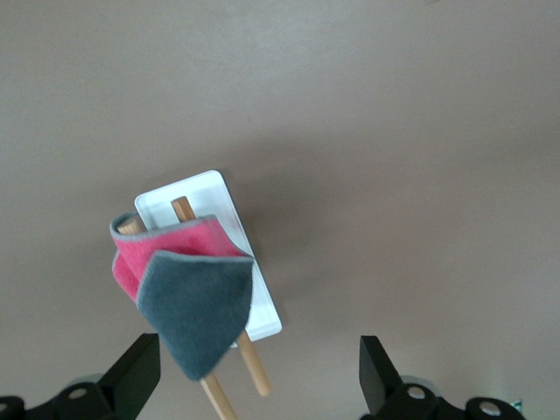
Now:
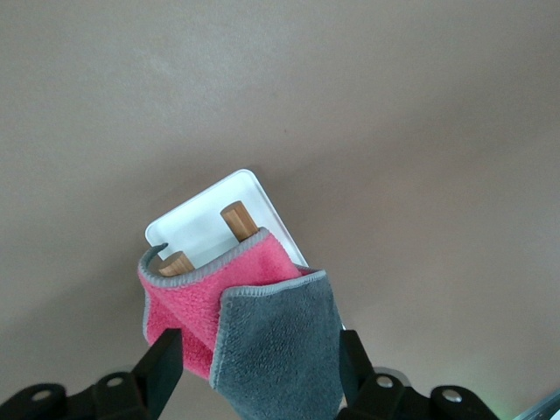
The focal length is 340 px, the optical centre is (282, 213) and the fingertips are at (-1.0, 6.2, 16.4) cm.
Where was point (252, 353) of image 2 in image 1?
[164, 295]
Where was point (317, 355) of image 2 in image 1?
[217, 312]
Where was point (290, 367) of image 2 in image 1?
[190, 312]
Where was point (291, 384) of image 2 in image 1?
[189, 323]
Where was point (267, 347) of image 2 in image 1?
[176, 295]
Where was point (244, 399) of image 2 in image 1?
[154, 322]
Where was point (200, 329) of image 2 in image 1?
[136, 271]
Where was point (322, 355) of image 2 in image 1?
[222, 314]
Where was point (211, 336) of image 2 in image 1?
[140, 277]
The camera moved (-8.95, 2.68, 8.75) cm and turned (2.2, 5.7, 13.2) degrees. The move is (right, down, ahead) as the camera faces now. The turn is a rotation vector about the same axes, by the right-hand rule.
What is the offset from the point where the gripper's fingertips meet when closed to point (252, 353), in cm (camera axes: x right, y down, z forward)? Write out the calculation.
Match in image 1: (164, 295)
Lens distortion: small
With the camera's turn undone = (164, 295) rotated by (-2.2, -5.7, -13.2) degrees = (148, 342)
Shift in x = 148 - 252 = -104 px
Pixels from centre = 148 - 282 = -134 px
Depth = (focal length · move right - pixels from centre · move ahead) / shift = (340 · (-8.95) - (-134) · 8.75) / (-104) = (-3043 - (-1172.5)) / (-104) = -1870.5 / (-104) = 18.0 cm
Right of the camera = (x - centre x) · depth / focal length = (252 - 282) · 18.0 / 340 = -1.6 cm
Down from the camera = (y - centre y) · depth / focal length = (353 - 213) · 18.0 / 340 = 7.4 cm
From the fingertips = (right, down, depth) - fingertips = (-1.6, 7.4, 18.0) - (-1.0, 6.2, 16.4) = (-0.6, 1.2, 1.6) cm
If I closed now, would that point be between the fingertips? maybe
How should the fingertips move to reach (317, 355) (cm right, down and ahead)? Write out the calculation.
Match in image 1: (217, 312)
Lens distortion: small
With the camera's turn undone = (217, 312) rotated by (-2.2, -5.7, -13.2) degrees = (207, 345)
Shift in x = 207 - 317 = -110 px
Pixels from centre = 207 - 282 = -75 px
Depth = (focal length · move right - pixels from centre · move ahead) / shift = (340 · (-8.95) - (-75) · 8.75) / (-110) = (-3043 - (-656.25)) / (-110) = -2386.75 / (-110) = 21.7 cm
Right of the camera = (x - centre x) · depth / focal length = (317 - 282) · 21.7 / 340 = 2.2 cm
Down from the camera = (y - centre y) · depth / focal length = (355 - 213) · 21.7 / 340 = 9.1 cm
From the fingertips = (right, down, depth) - fingertips = (2.2, 9.1, 21.7) - (-1.0, 6.2, 16.4) = (3.2, 2.9, 5.3) cm
If I closed now, would that point be between the fingertips? no
